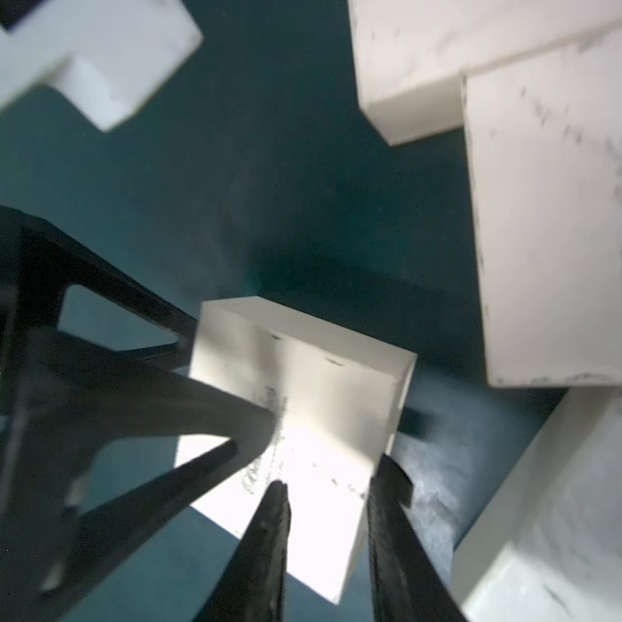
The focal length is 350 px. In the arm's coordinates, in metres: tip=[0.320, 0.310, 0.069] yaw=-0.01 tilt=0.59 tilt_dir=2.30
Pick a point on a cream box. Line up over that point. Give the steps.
Cream box: at (621, 216)
Going straight down, the gripper lands at: (339, 473)
Offset right in the image: about 0.071 m
Offset up in the image: about 0.072 m
Image right, in the arm's axes = (cos(yaw), sin(yaw)) = (cos(-0.01), sin(-0.01)) = (1.000, -0.010)
Image up, in the arm's axes = (-sin(yaw), cos(yaw)) = (0.010, 1.000)
Move = offset right * image right + offset up * image up = 0.071 * (1.000, -0.010) + 0.072 * (0.010, 1.000) = (0.072, 0.071) m
New position = tip + move = (0.320, 0.310) + (0.072, 0.071) = (0.392, 0.381) m
Length of the move = sqrt(0.072^2 + 0.071^2) = 0.101 m
Lined up before moving (within 0.02 m)? 0.101 >= 0.02, so no
